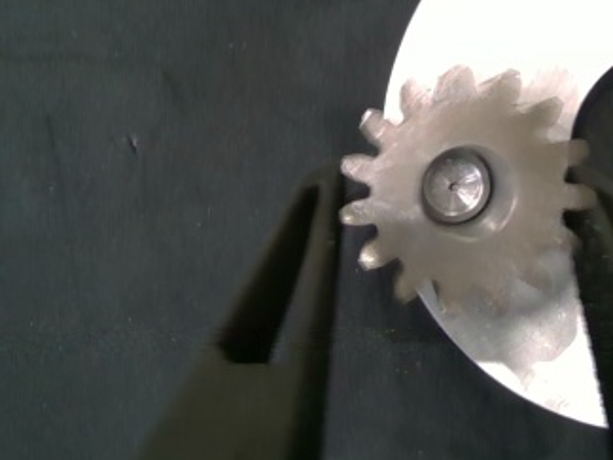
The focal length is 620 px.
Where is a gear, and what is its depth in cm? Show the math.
Location: (464, 201)
Opposite edges: (462, 302), (471, 75)
Size in pixels = sqrt((471 - 462)^2 + (302 - 75)^2) = 227 px
Actual size: about 4.1 cm
Distance = focal length * actual size / size in pixels = 620 * 4.1 / 227 = 11.2 cm
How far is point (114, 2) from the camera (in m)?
0.144
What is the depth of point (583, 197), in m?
0.112
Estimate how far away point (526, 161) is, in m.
0.112
